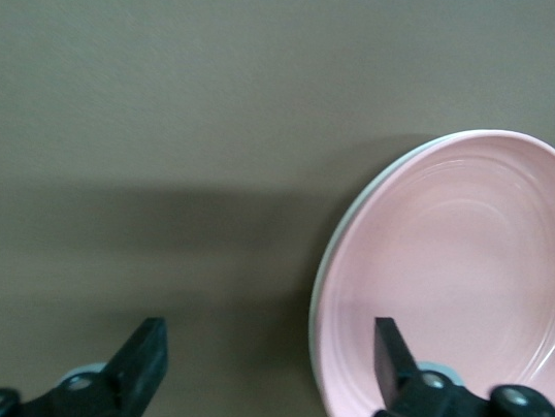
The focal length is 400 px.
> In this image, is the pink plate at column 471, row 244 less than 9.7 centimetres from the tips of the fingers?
no
